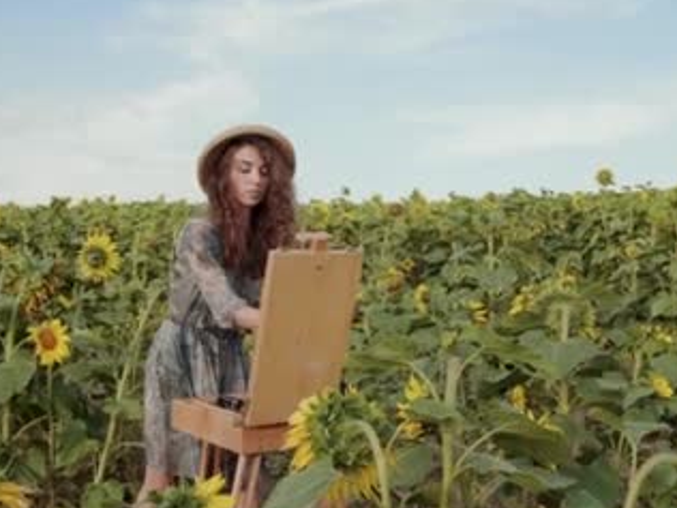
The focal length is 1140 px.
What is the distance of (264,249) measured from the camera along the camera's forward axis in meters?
3.78

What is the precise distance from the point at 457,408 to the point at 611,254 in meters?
4.81

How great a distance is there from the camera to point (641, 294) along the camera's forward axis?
530 centimetres

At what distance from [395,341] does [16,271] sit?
235cm

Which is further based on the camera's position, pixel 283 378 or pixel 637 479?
pixel 283 378

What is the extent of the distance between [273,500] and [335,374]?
160cm

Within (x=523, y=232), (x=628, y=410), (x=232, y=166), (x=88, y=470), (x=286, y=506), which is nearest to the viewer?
(x=286, y=506)

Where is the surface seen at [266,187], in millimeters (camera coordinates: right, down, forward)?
(-236, -220, 3784)

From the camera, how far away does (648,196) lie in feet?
27.2

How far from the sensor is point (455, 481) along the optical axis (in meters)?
1.92

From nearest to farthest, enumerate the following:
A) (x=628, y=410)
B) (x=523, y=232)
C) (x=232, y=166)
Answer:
(x=628, y=410) < (x=232, y=166) < (x=523, y=232)

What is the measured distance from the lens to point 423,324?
4.47 metres

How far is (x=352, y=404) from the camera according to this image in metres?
1.86

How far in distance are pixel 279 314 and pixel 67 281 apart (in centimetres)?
265

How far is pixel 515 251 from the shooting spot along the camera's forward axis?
5.94 metres

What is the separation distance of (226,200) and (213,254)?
0.23m

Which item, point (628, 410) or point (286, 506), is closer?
point (286, 506)

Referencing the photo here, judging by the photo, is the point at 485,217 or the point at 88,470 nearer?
the point at 88,470

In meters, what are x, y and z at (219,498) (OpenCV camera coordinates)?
(-0.21, 0.42, 1.97)

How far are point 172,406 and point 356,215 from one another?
5228mm

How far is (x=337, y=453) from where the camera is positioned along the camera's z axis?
5.96ft

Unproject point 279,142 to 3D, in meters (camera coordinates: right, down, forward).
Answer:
(-0.19, -0.37, 3.78)

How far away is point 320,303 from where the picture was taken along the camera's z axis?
315 cm
